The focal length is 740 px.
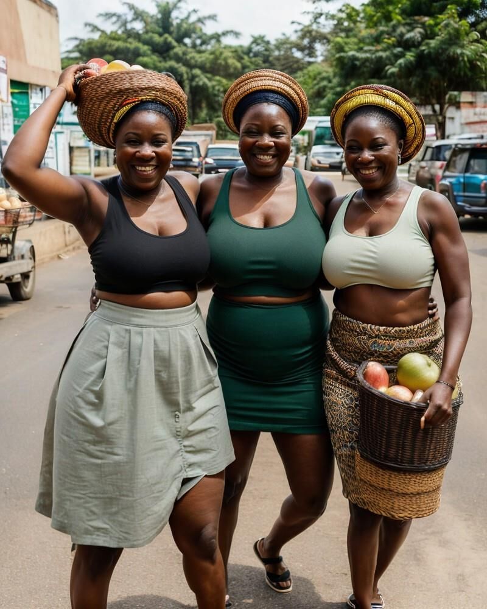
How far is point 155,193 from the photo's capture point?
9.02 feet

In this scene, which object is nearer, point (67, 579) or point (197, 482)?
point (197, 482)

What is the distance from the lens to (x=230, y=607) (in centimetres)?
316

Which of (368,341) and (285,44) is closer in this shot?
(368,341)

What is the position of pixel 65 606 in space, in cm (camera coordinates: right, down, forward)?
(-76, 128, 314)

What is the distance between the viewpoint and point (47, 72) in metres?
18.4

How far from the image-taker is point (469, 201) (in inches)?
629

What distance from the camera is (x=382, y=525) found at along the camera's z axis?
306 cm

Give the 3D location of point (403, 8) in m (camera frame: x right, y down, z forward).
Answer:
(6.64, -12.31, 30.72)

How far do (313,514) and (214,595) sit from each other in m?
0.67

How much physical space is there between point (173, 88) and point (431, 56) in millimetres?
28144

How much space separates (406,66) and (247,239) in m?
27.4

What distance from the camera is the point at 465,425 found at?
5375 millimetres

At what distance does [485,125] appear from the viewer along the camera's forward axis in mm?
28375

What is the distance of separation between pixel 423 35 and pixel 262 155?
28.8 metres

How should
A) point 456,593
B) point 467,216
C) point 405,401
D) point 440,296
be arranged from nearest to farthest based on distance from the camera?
point 405,401, point 456,593, point 440,296, point 467,216

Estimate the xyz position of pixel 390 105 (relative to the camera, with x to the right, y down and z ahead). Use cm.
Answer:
(57, -77, 285)

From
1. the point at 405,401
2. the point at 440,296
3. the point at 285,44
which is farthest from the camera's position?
the point at 285,44

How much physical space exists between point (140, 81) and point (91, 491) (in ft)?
4.72

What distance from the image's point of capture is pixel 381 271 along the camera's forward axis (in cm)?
281

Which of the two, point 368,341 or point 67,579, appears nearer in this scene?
point 368,341

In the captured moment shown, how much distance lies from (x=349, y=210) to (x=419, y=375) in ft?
2.45

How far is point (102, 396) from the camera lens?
252 centimetres
